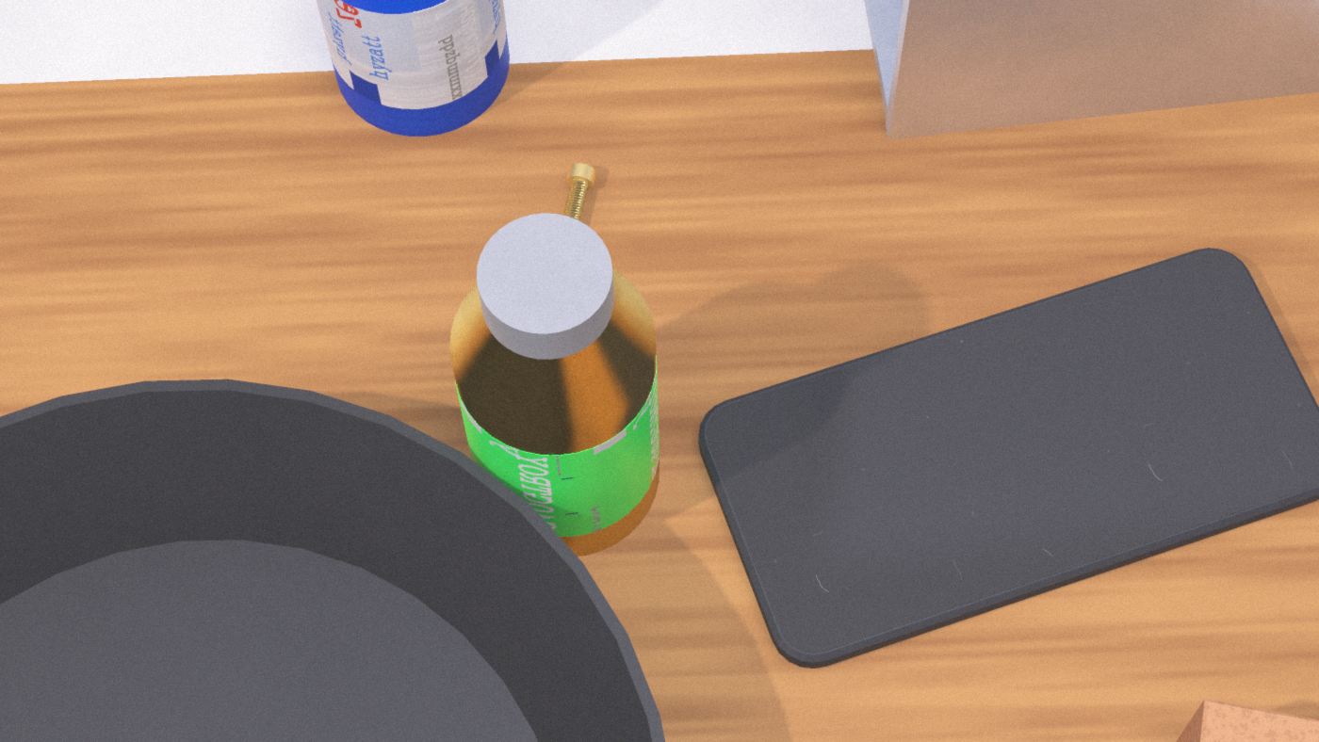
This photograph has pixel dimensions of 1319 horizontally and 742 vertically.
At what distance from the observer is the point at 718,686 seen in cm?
59.4

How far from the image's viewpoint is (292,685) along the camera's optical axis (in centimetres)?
59.1

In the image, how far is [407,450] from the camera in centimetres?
57.7

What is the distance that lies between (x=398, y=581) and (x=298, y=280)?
96mm

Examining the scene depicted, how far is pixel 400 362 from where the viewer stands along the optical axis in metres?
0.634

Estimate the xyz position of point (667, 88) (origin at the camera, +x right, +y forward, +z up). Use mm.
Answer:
(2, 670, 81)

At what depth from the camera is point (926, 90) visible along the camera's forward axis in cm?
64.0

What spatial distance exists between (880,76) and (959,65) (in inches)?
1.60

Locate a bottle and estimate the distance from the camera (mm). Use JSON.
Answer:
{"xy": [561, 379], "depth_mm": 528}

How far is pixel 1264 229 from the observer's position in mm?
648

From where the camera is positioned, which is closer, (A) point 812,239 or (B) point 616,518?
(B) point 616,518

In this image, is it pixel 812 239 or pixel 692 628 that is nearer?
pixel 692 628

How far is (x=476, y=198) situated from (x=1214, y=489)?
0.216 m

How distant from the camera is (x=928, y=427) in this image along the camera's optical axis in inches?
24.21

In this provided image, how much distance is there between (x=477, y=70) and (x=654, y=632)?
16.4cm

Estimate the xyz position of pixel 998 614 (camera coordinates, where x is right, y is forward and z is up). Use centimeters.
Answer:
(8.7, 60.2, -6.2)

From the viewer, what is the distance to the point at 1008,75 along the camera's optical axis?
2.094ft

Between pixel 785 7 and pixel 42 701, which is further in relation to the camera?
pixel 785 7
